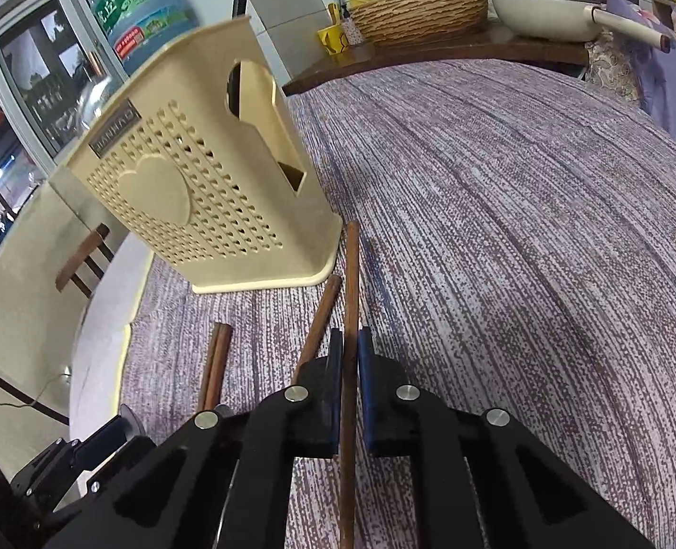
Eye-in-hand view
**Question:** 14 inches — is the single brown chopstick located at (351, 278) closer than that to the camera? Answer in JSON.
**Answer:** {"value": true}

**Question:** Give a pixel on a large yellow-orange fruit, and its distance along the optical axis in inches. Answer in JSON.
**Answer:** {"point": null, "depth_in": null}

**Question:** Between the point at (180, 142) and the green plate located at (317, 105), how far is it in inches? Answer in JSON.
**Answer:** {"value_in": null}

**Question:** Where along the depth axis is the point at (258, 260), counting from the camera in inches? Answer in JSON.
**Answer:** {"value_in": 6.9}

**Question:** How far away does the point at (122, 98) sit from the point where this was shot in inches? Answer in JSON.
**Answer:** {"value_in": 3.3}

